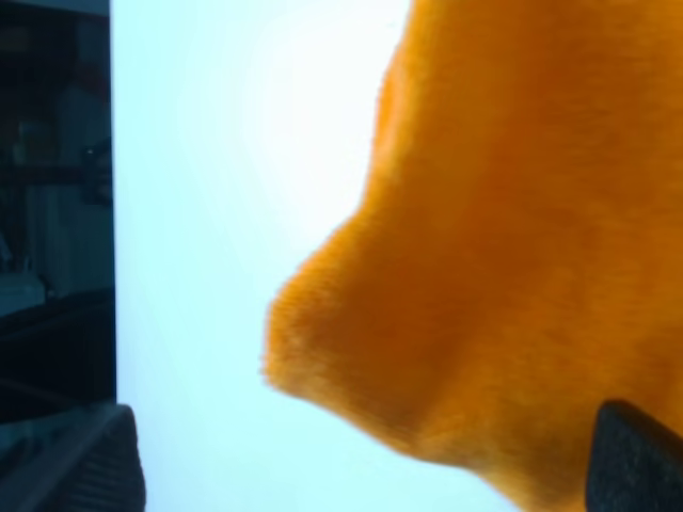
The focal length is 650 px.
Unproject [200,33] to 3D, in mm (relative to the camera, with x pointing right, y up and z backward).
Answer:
(-81, 126, -368)

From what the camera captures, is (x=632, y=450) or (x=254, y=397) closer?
(x=632, y=450)

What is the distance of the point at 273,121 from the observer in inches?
12.46

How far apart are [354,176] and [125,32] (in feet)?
0.886

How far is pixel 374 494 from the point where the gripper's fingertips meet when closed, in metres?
0.179

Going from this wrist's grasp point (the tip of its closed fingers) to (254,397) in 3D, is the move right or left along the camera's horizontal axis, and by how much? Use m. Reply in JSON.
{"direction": "left", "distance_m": 0.052}

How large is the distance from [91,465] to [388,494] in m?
0.191

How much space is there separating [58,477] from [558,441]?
9.2 cm

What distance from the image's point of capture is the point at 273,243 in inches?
12.92

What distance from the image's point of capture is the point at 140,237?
0.470 metres

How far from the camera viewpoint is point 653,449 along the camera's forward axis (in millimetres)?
100

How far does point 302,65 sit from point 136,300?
26.8cm

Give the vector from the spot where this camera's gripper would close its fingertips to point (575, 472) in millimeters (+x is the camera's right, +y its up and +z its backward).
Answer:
(44, -13, -11)

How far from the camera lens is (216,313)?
1.270 feet

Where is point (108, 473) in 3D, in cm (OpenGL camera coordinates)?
(-4.1, -3.7, -11.3)

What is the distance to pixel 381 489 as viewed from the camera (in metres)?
0.279

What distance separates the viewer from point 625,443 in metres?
0.109

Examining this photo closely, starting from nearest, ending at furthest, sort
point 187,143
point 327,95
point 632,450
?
point 632,450
point 327,95
point 187,143

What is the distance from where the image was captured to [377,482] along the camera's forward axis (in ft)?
0.922

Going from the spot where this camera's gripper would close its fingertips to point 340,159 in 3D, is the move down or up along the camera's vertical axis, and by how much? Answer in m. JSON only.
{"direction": "up", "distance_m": 0.072}

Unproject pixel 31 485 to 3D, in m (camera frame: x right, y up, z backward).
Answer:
(-0.043, -0.032, -0.091)

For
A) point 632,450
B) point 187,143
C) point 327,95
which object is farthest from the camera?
point 187,143

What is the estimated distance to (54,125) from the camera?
232.1 cm

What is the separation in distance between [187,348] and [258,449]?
96 millimetres

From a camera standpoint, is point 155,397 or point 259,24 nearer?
point 259,24

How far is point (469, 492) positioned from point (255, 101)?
8.15 inches

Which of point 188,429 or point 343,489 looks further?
point 188,429
